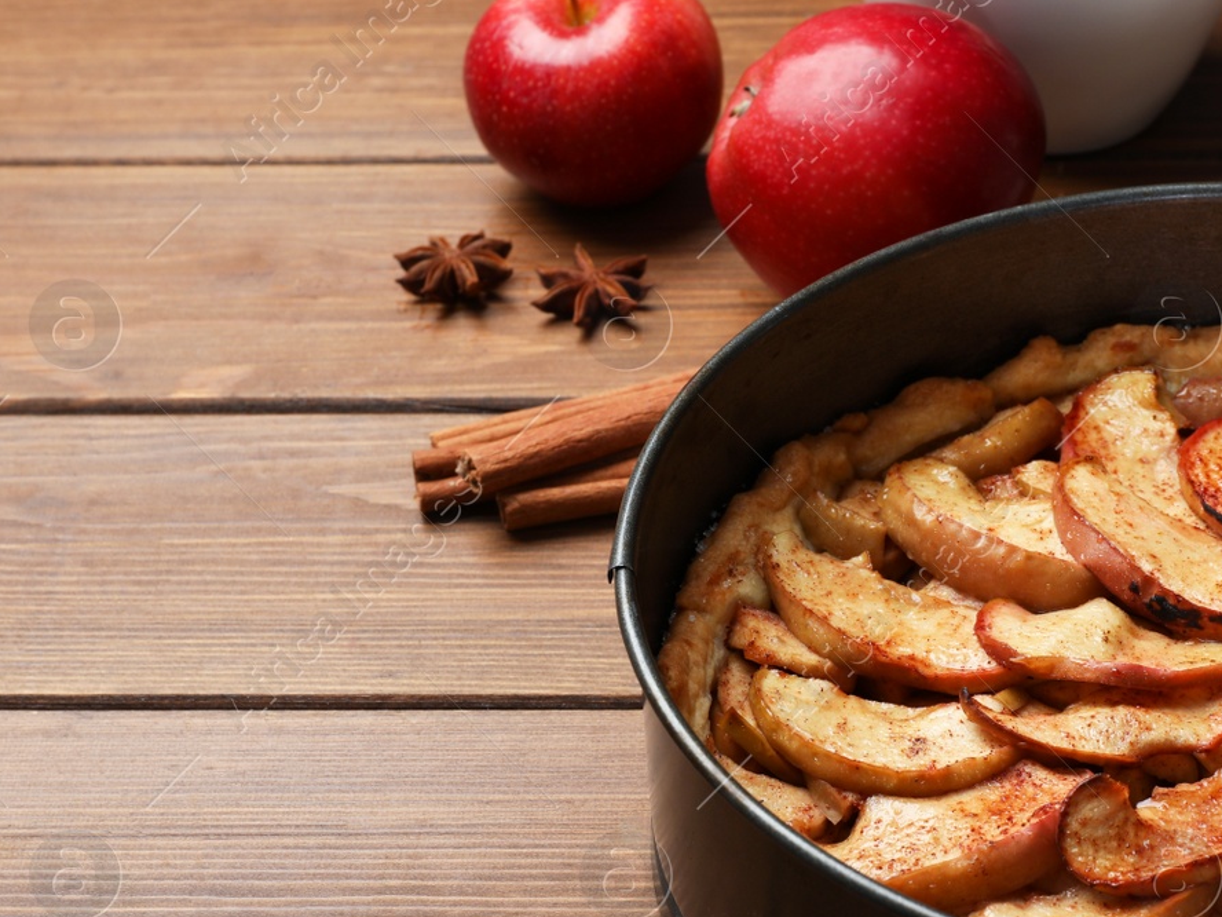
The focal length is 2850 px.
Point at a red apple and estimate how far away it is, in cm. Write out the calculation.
Position in the image: (869, 141)
Edges: (710, 201), (1028, 79)
Apparent span = sqrt((1028 - 710)**2 + (201 - 79)**2) = 341 px
Physical span ~ 8.0 cm
Depth = focal length * physical span / apparent span = 2850 * 8.0 / 341 = 66.9 cm
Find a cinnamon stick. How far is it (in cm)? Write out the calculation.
Position in the image: (534, 413)
Edges: (431, 442), (692, 373)
Apparent span = sqrt((692 - 431)**2 + (442 - 373)**2) = 270 px
Physical span ~ 6.4 cm
Depth = focal length * physical span / apparent span = 2850 * 6.4 / 270 = 67.6 cm
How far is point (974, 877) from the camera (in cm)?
52.0
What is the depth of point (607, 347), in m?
0.712
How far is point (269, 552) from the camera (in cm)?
65.6
